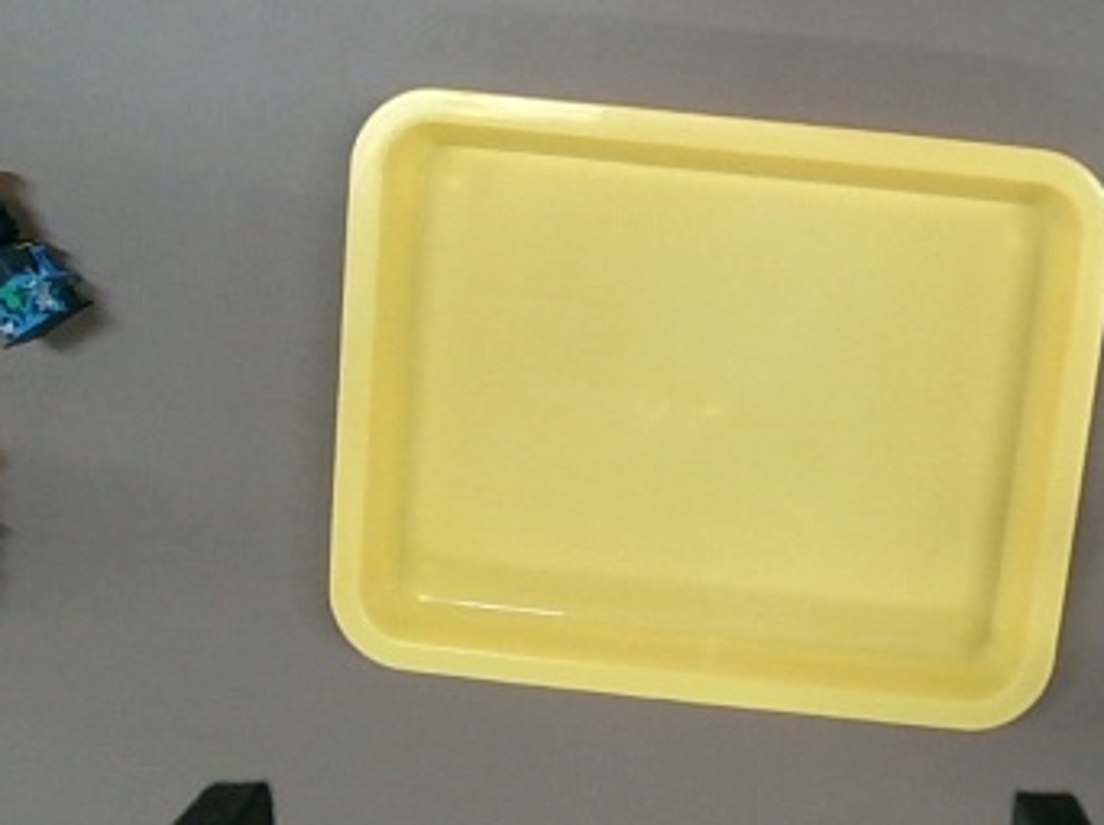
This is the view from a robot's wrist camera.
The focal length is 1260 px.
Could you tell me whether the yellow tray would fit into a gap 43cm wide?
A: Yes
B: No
A: Yes
